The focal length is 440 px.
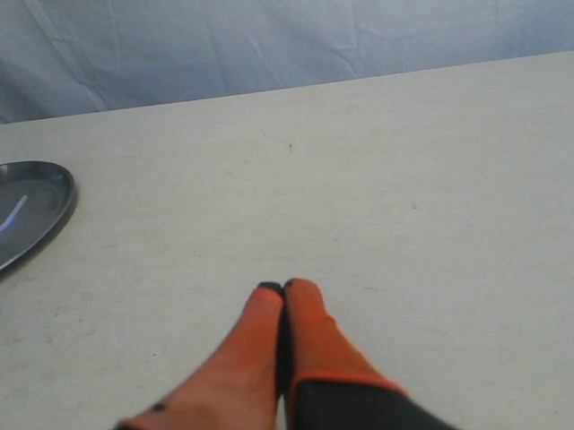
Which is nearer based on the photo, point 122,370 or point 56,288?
point 122,370

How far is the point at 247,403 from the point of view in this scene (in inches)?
2.54

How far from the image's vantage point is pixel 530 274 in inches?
12.39

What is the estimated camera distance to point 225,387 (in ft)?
0.23

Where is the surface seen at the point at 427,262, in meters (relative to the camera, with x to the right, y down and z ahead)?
(0.109, 0.051, 0.340)

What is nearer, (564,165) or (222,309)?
(222,309)

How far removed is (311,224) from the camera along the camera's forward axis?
401 millimetres

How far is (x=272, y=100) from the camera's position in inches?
25.11

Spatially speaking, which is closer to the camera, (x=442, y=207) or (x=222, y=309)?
(x=222, y=309)

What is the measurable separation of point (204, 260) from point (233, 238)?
3.4cm

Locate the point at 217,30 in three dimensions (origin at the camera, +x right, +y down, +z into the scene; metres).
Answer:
(-0.109, -0.266, 0.711)

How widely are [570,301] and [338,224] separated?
0.18 metres

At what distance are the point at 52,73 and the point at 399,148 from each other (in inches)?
25.64

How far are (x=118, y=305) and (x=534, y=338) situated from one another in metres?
0.30

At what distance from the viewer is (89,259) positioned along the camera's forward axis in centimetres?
42.2

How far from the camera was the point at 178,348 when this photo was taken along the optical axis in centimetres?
32.0

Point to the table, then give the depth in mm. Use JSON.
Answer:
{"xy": [404, 180], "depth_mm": 430}

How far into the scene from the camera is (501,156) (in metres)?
0.43
